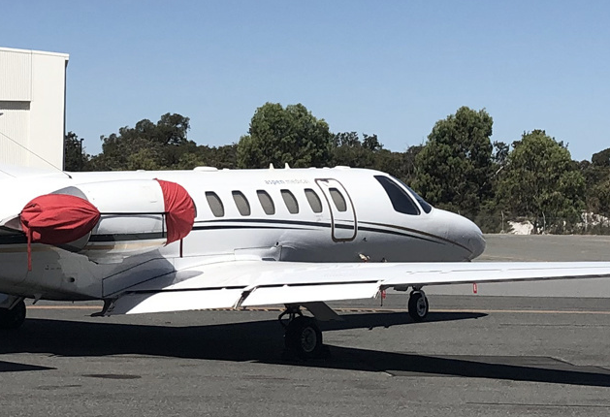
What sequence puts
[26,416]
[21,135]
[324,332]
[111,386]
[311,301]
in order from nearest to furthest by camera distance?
1. [26,416]
2. [111,386]
3. [311,301]
4. [324,332]
5. [21,135]

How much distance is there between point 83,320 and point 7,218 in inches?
210

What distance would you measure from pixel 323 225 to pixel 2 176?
5.84 m

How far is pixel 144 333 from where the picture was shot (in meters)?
19.1

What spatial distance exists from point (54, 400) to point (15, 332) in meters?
6.85

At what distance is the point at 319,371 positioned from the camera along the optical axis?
15378mm

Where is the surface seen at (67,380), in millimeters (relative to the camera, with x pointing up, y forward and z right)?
(-1983, 13482, -2734)

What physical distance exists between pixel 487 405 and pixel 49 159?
140 ft

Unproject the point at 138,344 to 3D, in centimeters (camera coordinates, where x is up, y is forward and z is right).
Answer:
(-203, 1754, -249)

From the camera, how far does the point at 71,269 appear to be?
16.4m

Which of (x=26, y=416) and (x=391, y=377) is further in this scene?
(x=391, y=377)

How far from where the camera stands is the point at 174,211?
1746cm

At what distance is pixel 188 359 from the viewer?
16066 millimetres

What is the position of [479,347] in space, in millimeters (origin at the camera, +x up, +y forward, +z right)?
(-2083, 18173, 2598)

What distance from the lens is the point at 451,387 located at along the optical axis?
14090 millimetres

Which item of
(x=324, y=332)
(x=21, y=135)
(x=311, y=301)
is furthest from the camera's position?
(x=21, y=135)

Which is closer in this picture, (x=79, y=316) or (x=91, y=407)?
(x=91, y=407)

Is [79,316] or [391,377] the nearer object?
[391,377]

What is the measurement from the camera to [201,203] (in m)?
18.4

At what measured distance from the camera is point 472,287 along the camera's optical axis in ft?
101

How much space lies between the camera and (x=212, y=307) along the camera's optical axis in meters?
15.6

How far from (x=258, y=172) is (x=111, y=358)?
5.84 metres

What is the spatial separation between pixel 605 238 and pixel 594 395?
66.8 m
